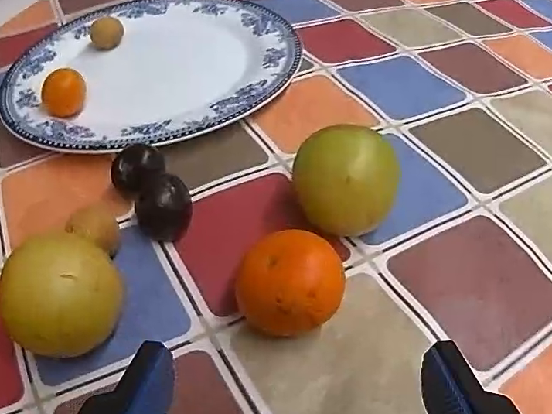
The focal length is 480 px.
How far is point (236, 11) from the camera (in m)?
0.368
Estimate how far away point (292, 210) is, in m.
0.233
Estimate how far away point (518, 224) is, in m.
0.233
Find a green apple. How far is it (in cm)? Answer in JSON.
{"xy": [345, 180], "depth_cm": 19.4}
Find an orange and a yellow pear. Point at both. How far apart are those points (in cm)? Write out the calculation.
Orange: at (289, 282), depth ≈ 16.6 cm
Yellow pear: at (59, 294), depth ≈ 14.8 cm
Gap across the image ≈ 7.9 cm
Depth gap = 16.6 - 14.8 = 1.8 cm
Distance = √(gap across the image² + depth gap²) = √(7.9² + 1.8²) = 8.1 cm
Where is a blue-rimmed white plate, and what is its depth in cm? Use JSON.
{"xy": [199, 76], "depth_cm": 31.0}
